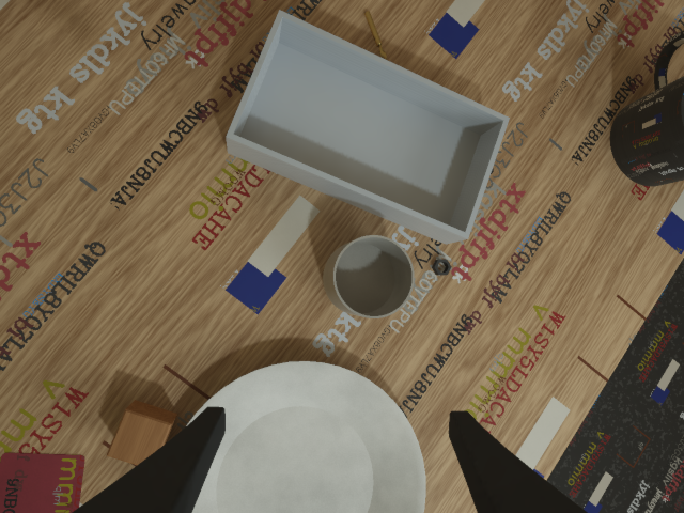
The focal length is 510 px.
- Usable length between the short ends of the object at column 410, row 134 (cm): 18.3
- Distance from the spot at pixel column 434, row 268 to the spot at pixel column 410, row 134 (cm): 11.2
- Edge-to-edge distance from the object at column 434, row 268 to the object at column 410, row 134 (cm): 1.3
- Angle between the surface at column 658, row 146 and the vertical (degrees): 1
